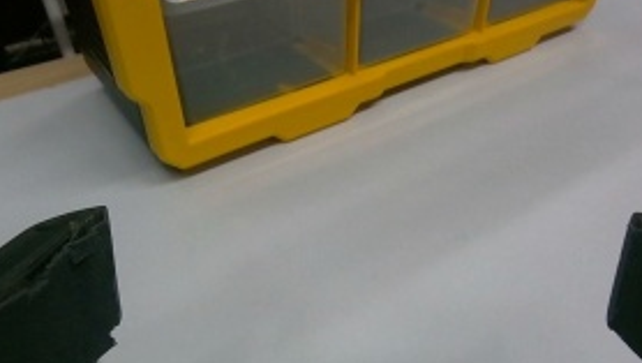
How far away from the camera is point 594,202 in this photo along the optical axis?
270mm

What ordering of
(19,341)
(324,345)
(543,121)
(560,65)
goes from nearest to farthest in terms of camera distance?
1. (19,341)
2. (324,345)
3. (543,121)
4. (560,65)

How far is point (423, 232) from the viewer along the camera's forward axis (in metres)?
0.252

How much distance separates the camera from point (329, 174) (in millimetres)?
290

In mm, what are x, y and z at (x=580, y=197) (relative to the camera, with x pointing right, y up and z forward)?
(141, -9, 273)

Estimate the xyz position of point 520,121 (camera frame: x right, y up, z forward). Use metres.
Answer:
(0.132, 0.039, 0.335)

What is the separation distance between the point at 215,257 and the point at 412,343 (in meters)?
0.100

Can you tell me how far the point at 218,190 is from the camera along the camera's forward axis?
27.8cm

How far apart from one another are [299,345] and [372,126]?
0.171 metres

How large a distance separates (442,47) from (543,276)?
0.198 meters

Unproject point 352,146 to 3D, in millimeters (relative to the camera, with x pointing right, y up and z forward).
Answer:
(19, 21, 312)

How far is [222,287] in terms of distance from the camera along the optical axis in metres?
0.224

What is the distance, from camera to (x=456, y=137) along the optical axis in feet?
1.047

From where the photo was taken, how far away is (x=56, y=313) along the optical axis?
0.070 metres

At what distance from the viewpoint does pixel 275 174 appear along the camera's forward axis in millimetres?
290

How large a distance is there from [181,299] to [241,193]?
0.250ft

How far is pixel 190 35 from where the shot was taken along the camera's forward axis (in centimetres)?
26.1

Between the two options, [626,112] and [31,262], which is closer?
[31,262]

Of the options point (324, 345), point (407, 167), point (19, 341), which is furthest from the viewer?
point (407, 167)

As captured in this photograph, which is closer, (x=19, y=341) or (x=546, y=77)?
(x=19, y=341)

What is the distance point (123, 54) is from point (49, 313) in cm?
18.7

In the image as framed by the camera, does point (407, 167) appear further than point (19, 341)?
Yes

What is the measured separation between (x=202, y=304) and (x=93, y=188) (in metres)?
0.109
